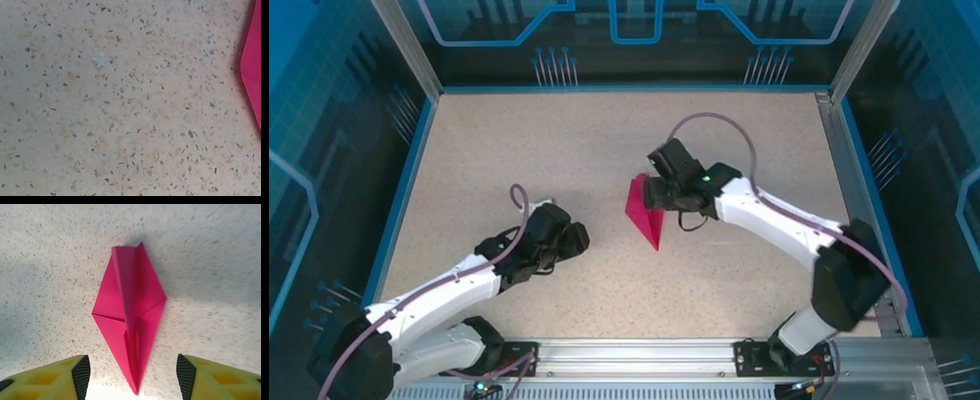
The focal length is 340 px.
Query: Need the closer of pixel x=204, y=11 and pixel x=122, y=38 to the camera.
Result: pixel x=122, y=38
Query: How long would a straight line from pixel x=122, y=38 to pixel x=204, y=11 be?
Result: about 6.7 centimeters
Query: For this image, determine the depth of pixel x=25, y=122.
Result: about 16.6 centimeters
Query: I want to know how far pixel x=218, y=73 is from the camera.
Result: about 23.5 centimeters
